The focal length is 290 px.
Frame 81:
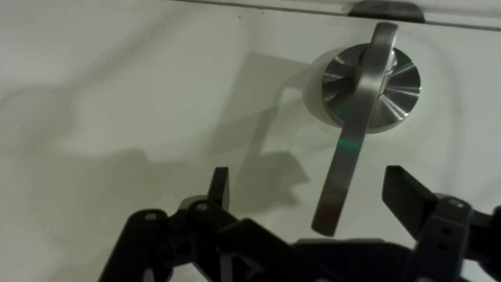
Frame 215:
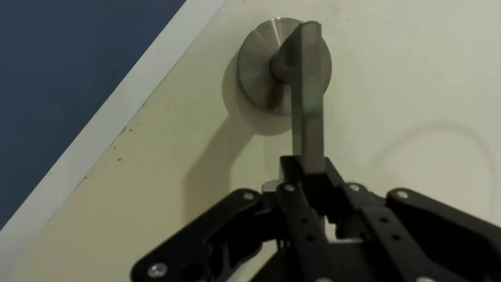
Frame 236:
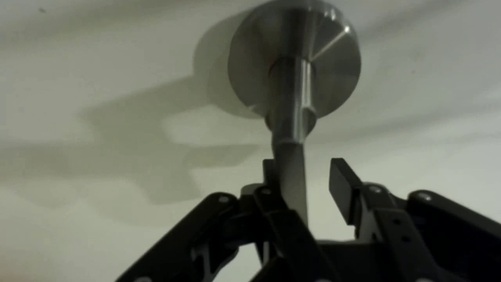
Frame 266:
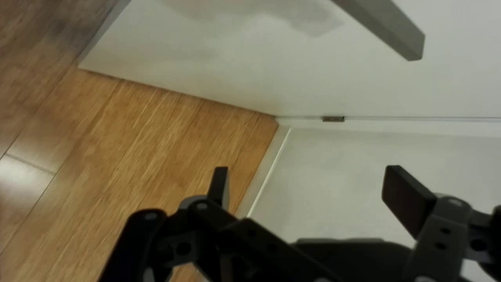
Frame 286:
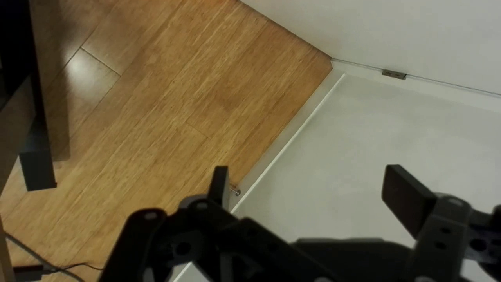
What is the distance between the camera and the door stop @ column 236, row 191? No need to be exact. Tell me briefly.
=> The depth is 53in.
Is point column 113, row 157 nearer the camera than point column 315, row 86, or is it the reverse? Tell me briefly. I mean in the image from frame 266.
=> Point column 315, row 86 is in front.
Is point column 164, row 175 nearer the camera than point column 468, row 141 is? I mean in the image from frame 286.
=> No
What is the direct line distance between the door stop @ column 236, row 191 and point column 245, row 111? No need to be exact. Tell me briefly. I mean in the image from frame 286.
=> Best guess: 15in.
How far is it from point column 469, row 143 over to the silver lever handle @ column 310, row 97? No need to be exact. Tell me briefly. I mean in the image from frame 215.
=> 11in
